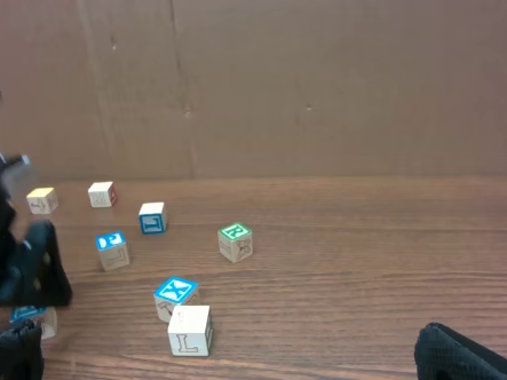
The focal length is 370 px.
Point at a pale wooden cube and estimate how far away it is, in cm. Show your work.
Pixel: (190, 325)
Endpoints: (189, 306), (189, 355)
Apparent size = 355 - 306 = 49 px
Actual size ~ 3.9 cm
Depth = focal length * actual size / apparent size = 370 * 3.9 / 49 = 29.4 cm
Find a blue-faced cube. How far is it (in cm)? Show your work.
Pixel: (177, 292)
Endpoints: (156, 307), (196, 283)
Apparent size = sqrt((196 - 156)**2 + (307 - 283)**2) = 47 px
Actual size ~ 4.2 cm
Depth = focal length * actual size / apparent size = 370 * 4.2 / 47 = 33.1 cm
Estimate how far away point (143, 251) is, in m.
0.453
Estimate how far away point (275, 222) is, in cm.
49.4
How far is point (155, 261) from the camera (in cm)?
43.1
